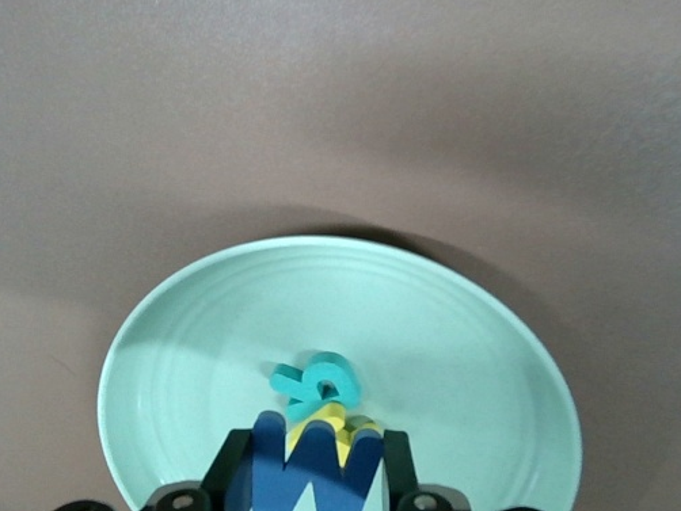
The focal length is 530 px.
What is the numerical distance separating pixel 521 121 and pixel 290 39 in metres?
0.085

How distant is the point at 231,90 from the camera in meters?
0.195

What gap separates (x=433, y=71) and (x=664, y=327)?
5.26 inches

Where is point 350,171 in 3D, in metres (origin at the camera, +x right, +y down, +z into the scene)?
(0.004, -0.031, 0.198)

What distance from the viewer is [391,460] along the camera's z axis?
0.139 m

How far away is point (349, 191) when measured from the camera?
0.201 metres

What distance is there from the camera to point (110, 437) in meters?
0.227

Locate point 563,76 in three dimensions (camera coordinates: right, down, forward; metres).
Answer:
(0.075, -0.060, 0.177)

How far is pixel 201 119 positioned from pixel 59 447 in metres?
0.191

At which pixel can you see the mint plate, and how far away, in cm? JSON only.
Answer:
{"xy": [482, 353], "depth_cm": 21.0}

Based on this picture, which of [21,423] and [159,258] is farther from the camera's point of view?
[21,423]

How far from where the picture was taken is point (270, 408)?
0.780 feet

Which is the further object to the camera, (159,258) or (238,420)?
(238,420)

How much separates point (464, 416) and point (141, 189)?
165 mm

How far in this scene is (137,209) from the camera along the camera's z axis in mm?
216

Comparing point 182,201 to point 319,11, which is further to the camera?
point 182,201

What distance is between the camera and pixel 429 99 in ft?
0.610

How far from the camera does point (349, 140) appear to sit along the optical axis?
19.5 centimetres
